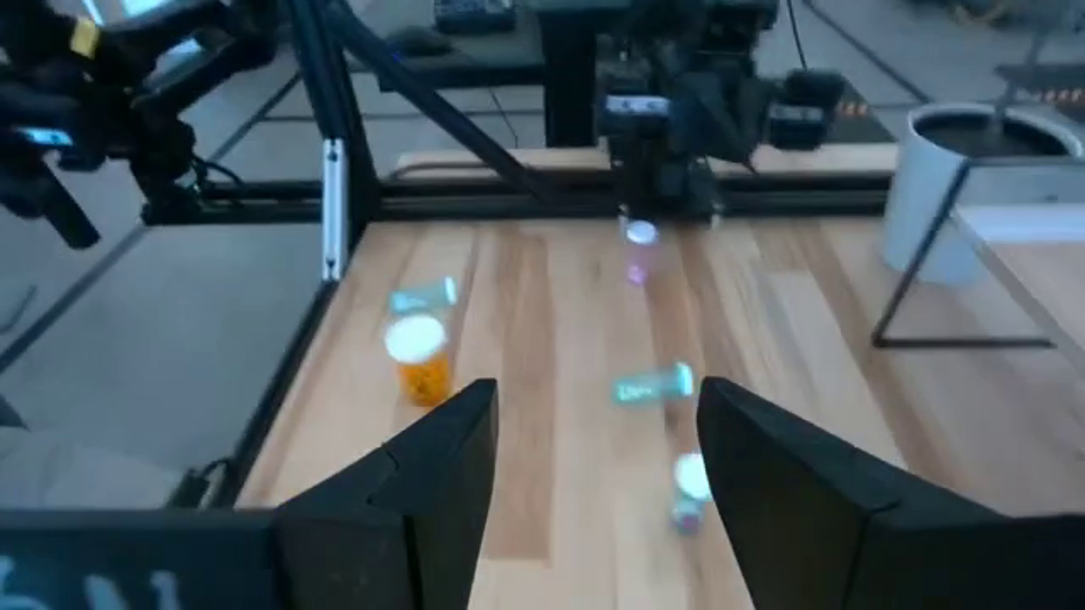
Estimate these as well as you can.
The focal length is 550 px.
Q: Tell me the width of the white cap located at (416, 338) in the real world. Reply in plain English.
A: Best guess: 4.8 cm.
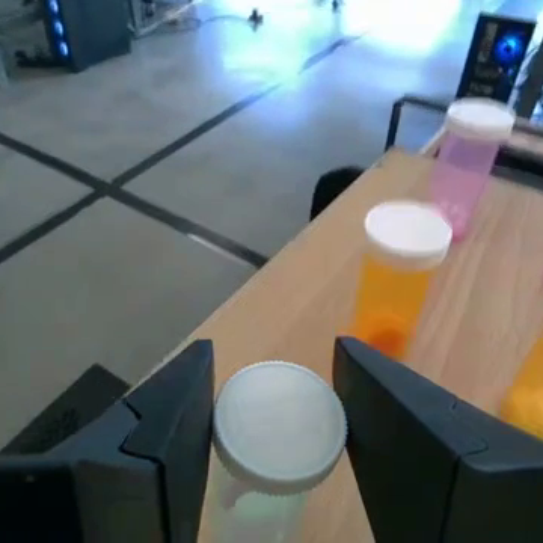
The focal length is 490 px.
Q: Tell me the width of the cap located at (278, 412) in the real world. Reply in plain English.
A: Best guess: 2.5 cm.
